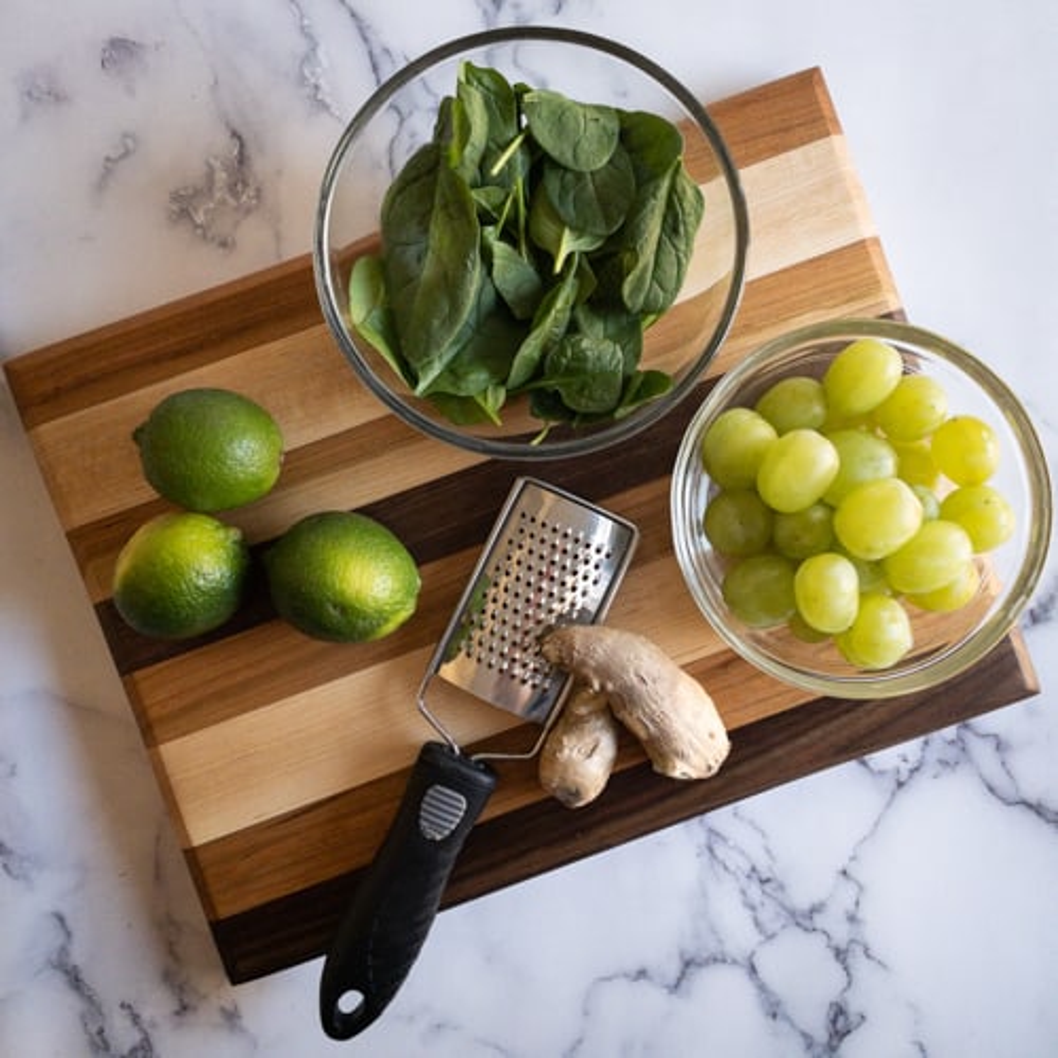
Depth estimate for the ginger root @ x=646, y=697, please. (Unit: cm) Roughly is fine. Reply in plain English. The ginger root @ x=646, y=697 appears at a camera distance of 69 cm.
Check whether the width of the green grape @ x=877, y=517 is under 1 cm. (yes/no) No.
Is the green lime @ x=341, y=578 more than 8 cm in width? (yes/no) No.
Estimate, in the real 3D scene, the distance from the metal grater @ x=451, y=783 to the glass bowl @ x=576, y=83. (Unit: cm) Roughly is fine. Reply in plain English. As the crow flies, the metal grater @ x=451, y=783 to the glass bowl @ x=576, y=83 is 28 cm.
